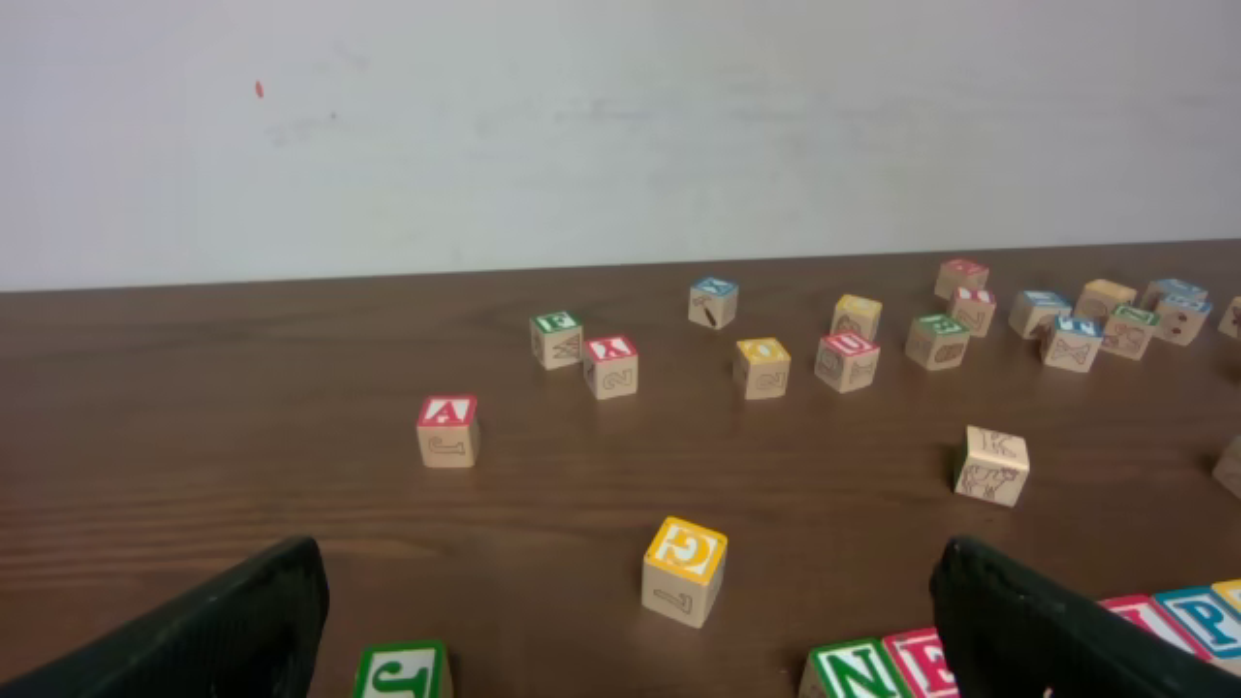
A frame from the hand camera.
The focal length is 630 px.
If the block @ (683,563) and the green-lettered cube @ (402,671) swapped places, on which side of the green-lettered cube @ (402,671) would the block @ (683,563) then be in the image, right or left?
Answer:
left
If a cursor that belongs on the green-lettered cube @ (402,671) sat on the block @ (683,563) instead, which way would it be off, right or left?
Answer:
right
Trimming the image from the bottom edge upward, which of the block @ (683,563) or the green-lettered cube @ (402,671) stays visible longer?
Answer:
the block
